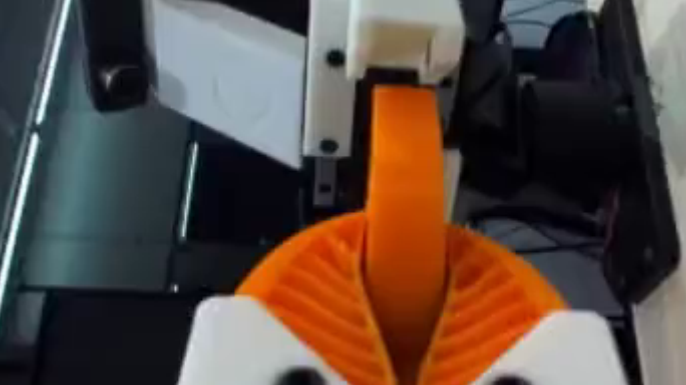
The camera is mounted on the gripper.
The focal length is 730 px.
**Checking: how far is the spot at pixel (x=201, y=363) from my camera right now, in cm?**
About 14.6 cm.

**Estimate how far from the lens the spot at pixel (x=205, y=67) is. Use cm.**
About 34.0 cm.

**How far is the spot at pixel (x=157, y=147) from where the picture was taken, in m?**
About 3.074 m.

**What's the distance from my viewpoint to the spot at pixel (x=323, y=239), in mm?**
About 179 mm.

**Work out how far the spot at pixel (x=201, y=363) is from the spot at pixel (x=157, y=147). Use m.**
About 3.026 m.

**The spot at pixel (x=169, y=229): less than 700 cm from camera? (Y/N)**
Y.

